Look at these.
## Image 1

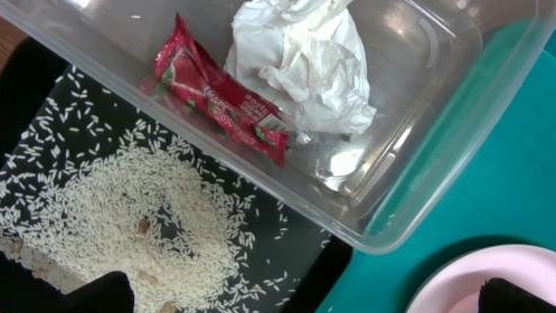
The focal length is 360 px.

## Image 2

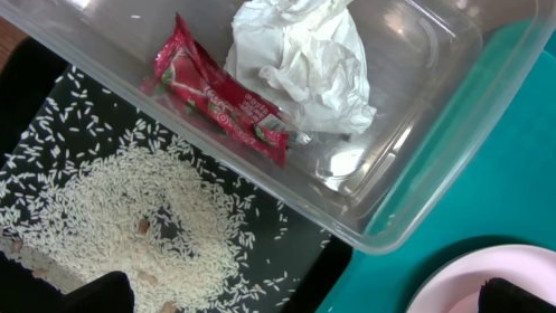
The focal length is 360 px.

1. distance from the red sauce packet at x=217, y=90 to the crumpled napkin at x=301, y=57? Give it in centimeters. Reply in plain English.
Looks like 6.3 cm.
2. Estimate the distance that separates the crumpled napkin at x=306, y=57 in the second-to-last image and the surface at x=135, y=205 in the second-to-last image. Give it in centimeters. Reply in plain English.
Estimated: 17.7 cm.
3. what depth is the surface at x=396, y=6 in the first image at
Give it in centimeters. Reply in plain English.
Close to 28.0 cm.
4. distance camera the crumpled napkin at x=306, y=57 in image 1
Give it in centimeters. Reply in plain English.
The camera is 25.1 cm from the crumpled napkin at x=306, y=57 in image 1.
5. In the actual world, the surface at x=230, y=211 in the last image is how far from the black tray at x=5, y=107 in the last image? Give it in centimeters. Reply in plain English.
Around 17.6 cm, point to point.
